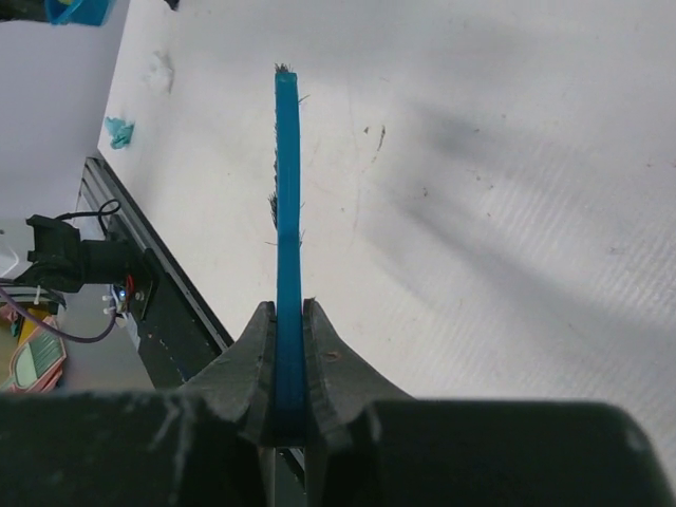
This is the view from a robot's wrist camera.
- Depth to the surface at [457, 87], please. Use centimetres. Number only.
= 28.4
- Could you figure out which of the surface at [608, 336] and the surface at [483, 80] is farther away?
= surface at [483, 80]
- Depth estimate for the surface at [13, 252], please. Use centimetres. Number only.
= 49.7
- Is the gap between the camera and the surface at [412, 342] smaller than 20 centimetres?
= no
